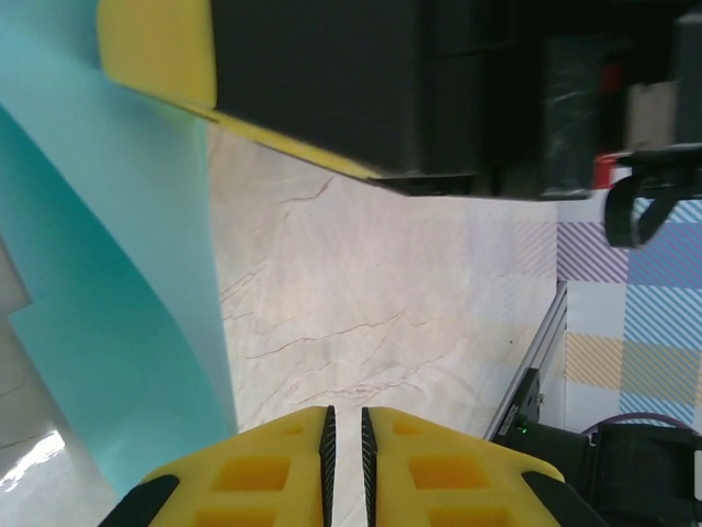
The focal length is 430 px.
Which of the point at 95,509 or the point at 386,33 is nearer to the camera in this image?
the point at 386,33

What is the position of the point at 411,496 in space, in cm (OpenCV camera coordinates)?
(0.9, 3.1, 5.7)

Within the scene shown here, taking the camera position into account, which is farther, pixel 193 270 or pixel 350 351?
pixel 350 351

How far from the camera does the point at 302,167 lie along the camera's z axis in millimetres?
152

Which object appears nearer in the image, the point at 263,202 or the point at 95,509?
the point at 95,509

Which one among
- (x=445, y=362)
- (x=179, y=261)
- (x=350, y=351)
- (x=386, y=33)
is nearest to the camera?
(x=386, y=33)

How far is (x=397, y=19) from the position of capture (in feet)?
0.214

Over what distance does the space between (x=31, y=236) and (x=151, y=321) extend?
0.034 meters

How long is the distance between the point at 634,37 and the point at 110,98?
10.2 centimetres

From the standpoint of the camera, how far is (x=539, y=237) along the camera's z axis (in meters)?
0.460

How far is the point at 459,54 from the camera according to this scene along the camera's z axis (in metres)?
0.071

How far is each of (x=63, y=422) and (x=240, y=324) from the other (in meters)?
0.052

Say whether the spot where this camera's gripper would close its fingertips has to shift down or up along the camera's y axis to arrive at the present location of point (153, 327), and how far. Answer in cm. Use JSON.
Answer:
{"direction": "up", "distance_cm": 1.9}

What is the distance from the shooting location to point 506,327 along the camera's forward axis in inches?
14.90

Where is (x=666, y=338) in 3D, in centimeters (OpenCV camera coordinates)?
(43.7, 10.0, 57.8)

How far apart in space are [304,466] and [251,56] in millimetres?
63

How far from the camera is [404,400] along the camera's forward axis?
0.229 metres

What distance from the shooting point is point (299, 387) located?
159mm

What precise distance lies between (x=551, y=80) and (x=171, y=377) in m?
0.110

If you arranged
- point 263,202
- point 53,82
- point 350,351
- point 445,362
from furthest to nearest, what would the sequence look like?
1. point 445,362
2. point 350,351
3. point 263,202
4. point 53,82

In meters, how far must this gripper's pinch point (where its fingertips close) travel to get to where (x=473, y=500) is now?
0.040

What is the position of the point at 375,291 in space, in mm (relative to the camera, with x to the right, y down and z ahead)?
(14, 12, 197)

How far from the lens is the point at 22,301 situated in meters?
0.087

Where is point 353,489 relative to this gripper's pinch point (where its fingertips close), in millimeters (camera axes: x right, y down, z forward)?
(3, 67, 102)

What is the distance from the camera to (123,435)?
0.106 metres

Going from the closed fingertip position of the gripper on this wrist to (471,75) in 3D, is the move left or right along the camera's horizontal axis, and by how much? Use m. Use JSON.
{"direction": "right", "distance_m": 0.020}
